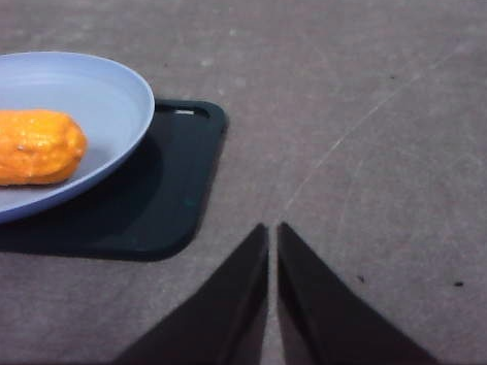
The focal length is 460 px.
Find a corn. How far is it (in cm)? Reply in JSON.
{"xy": [5, 148], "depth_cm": 27.1}
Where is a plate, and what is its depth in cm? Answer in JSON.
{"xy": [87, 91], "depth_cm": 38.6}
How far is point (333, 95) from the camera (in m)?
0.425
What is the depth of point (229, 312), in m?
0.078
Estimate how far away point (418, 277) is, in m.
0.255
